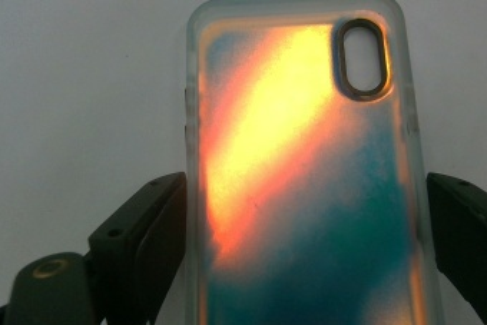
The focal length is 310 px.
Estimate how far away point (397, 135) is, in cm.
9.1
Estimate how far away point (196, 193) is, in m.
0.092
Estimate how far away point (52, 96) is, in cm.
11.3
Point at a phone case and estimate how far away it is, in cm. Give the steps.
Pixel: (311, 268)
Opposite edges: (188, 171), (423, 171)
Apparent size = 423 - 188 = 235 px
True size ≈ 6.8 cm
Depth = focal length · true size / apparent size = 310 · 6.8 / 235 = 9.0 cm
